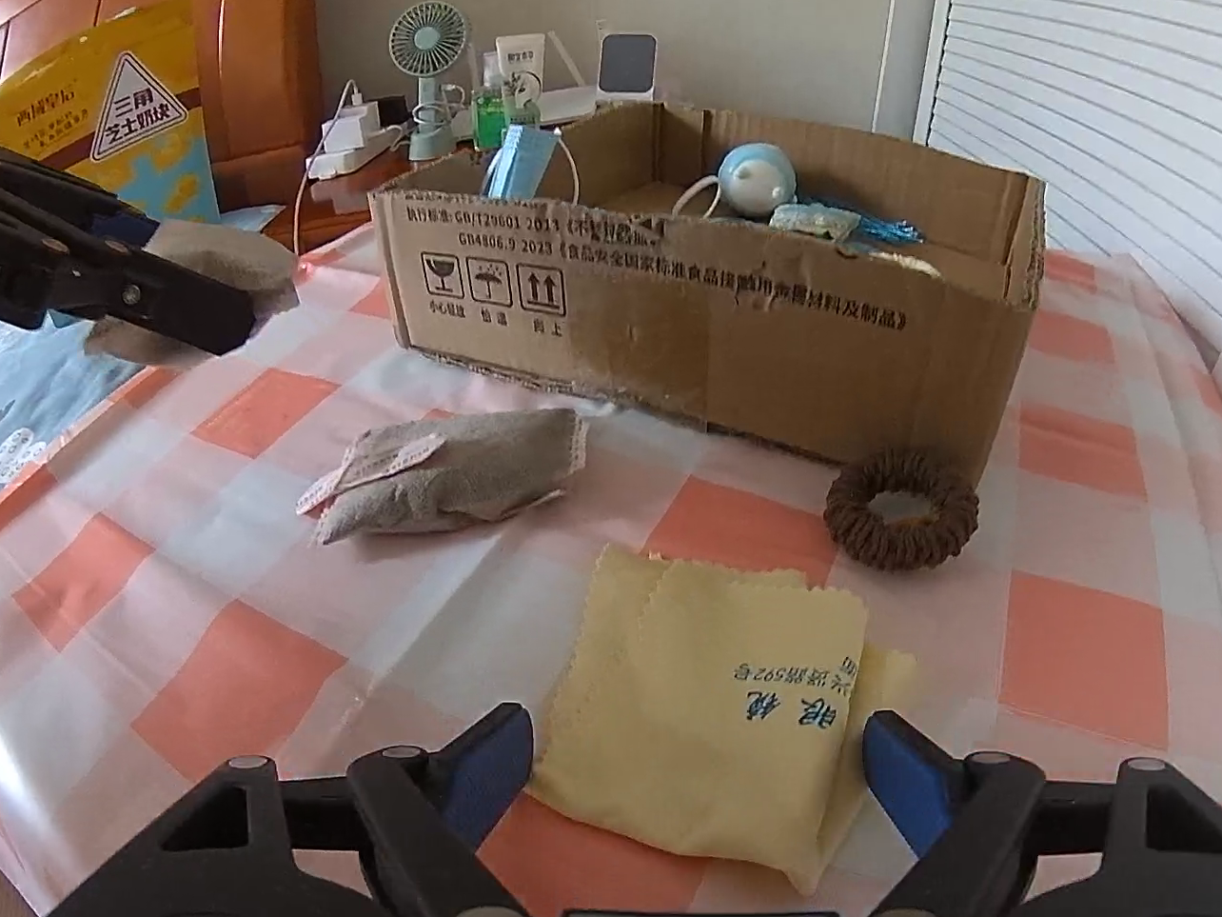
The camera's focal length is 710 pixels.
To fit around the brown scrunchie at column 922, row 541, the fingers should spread 48 millimetres.
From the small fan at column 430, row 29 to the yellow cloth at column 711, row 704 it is 881 millimetres.
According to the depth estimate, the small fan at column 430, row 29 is 630 millimetres from the camera.
